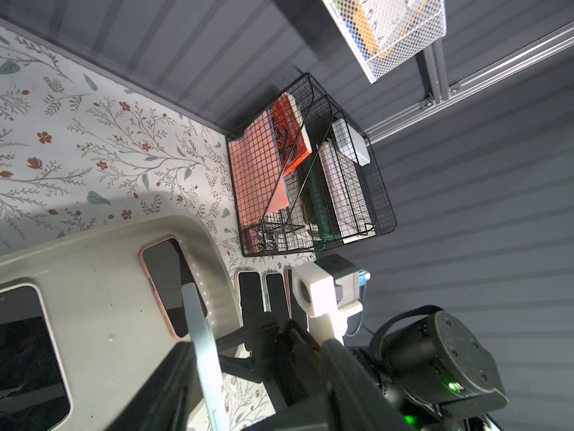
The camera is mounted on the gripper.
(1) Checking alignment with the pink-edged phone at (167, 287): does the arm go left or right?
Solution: left
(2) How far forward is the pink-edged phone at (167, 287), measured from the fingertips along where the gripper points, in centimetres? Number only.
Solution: 24.0
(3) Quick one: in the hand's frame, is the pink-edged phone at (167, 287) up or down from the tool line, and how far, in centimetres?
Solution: down 18.8
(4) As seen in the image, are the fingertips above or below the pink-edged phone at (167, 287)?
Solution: below
